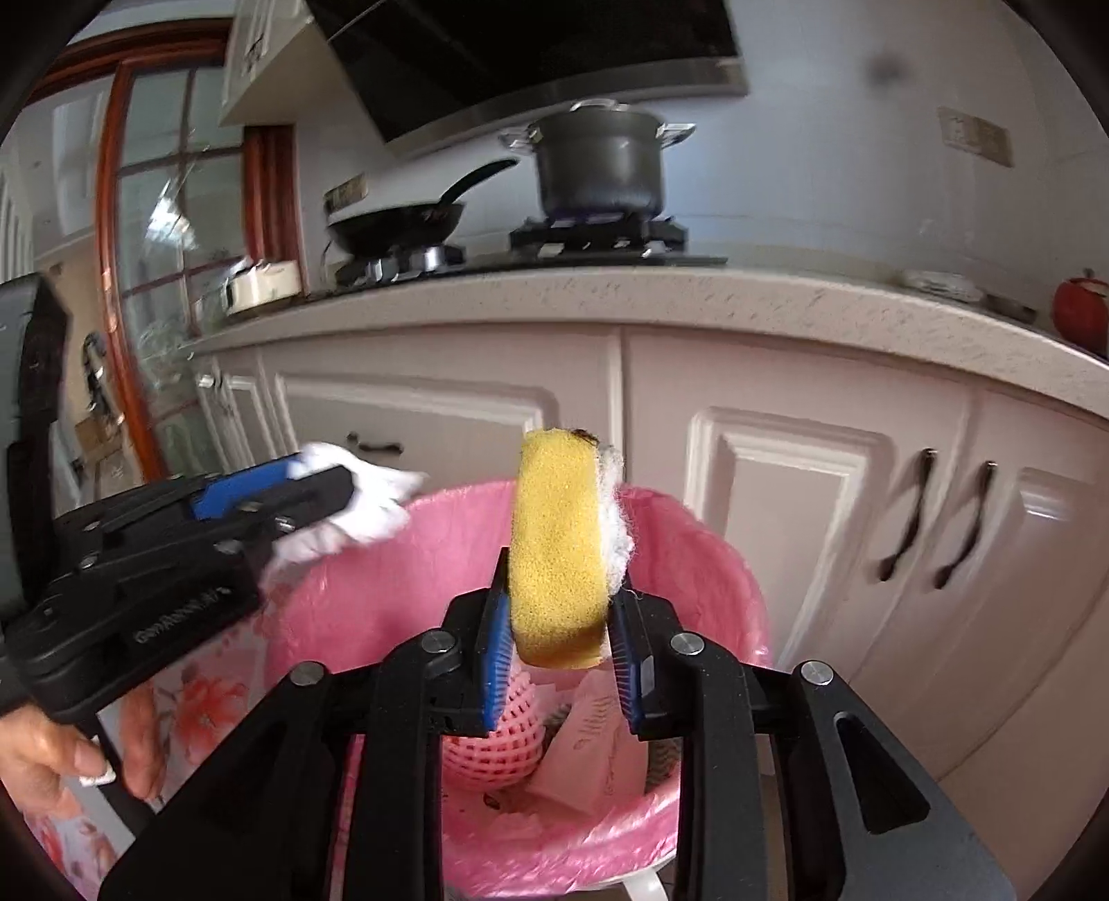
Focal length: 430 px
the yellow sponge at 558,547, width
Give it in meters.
About 0.032 m.
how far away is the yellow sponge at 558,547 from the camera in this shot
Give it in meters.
About 0.101 m.
